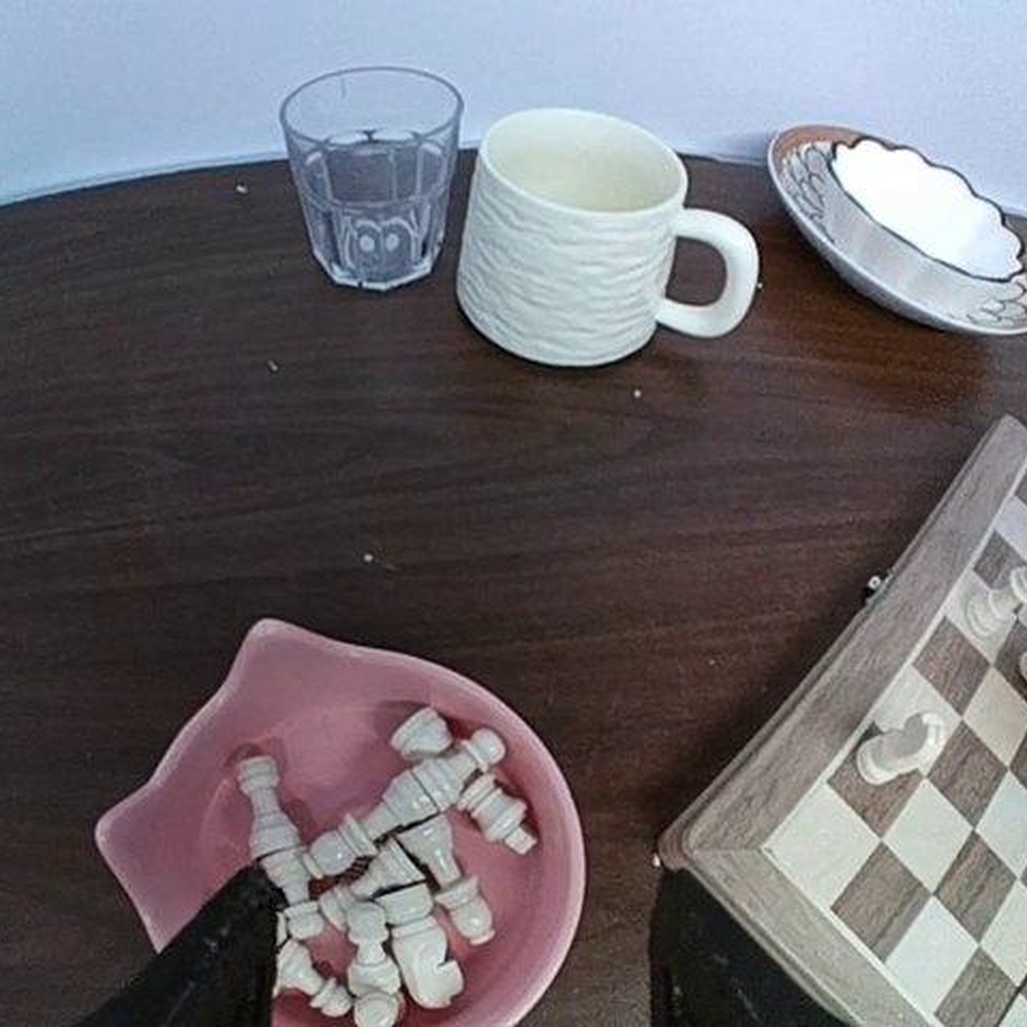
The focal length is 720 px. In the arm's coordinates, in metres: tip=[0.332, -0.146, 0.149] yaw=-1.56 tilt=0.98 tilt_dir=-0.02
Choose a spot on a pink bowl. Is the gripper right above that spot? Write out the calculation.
Pink bowl: at (307, 700)
Going straight down, the gripper lands at: (446, 920)
Gap right in the picture ≈ -0.045 m
Gap up in the picture ≈ 0.067 m
Picture right, in the arm's axes = (cos(yaw), sin(yaw)) = (cos(-1.56), sin(-1.56)) = (0.011, -1.000)
Picture up, in the arm's axes = (-sin(yaw), cos(yaw)) = (1.000, 0.011)
Move = gap right · picture right + gap up · picture up = -0.045 · (0.011, -1.000) + 0.067 · (1.000, 0.011) = (0.067, 0.046) m
Target = tip + move = (0.332, -0.146) + (0.067, 0.046) = (0.399, -0.100) m
Length of the move = √(0.067² + 0.046²) = 0.081 m
Lined up (within 0.02 m)? 0.081 ≥ 0.02, so no
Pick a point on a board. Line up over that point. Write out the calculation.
Board: at (948, 893)
Going straight down, the gripper lands at: (446, 920)
Gap right in the picture ≈ 0.173 m
Gap up in the picture ≈ -0.010 m (as if seen from straight overhead; perspective puts the point's pixel above the landing spot)
Picture right, in the arm's axes = (cos(yaw), sin(yaw)) = (cos(-1.56), sin(-1.56)) = (0.011, -1.000)
Picture up, in the arm's axes = (-sin(yaw), cos(yaw)) = (1.000, 0.011)
Move = gap right · picture right + gap up · picture up = 0.173 · (0.011, -1.000) + (-0.010) · (1.000, 0.011) = (-0.008, -0.173) m
Target = tip + move = (0.332, -0.146) + (-0.008, -0.173) = (0.324, -0.319) m
Length of the move = √((-0.008)² + (-0.173)²) = 0.173 m
Already lined up (within 0.02 m)? 0.173 ≥ 0.02, so no
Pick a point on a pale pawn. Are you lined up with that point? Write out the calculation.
Pale pawn: at (991, 608)
Going straight down, the gripper lands at: (446, 920)
Gap right in the picture ≈ 0.211 m
Gap up in the picture ≈ 0.092 m
Picture right, in the arm's axes = (cos(yaw), sin(yaw)) = (cos(-1.56), sin(-1.56)) = (0.011, -1.000)
Picture up, in the arm's axes = (-sin(yaw), cos(yaw)) = (1.000, 0.011)
Move = gap right · picture right + gap up · picture up = 0.211 · (0.011, -1.000) + 0.092 · (1.000, 0.011) = (0.094, -0.210) m
Target = tip + move = (0.332, -0.146) + (0.094, -0.210) = (0.426, -0.356) m
Length of the move = √(0.094² + (-0.210)²) = 0.230 m
Lined up (within 0.02 m)? 0.230 ≥ 0.02, so no
